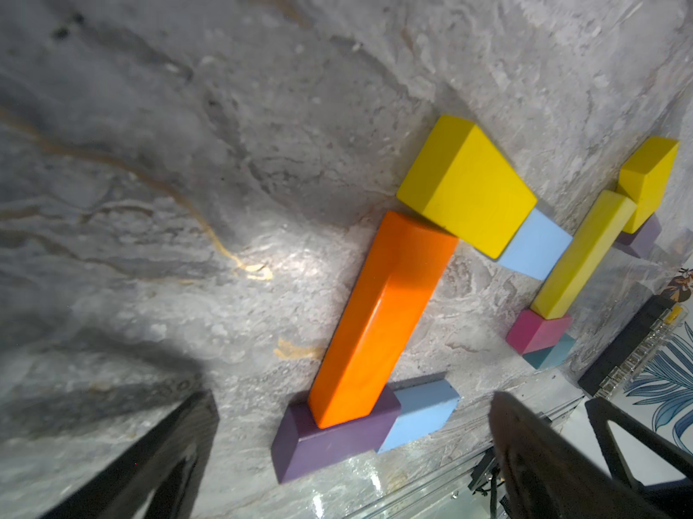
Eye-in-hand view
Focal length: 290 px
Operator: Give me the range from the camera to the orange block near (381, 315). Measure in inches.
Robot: 4in or so.
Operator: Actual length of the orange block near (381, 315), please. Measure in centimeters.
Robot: Best guess, 9cm.
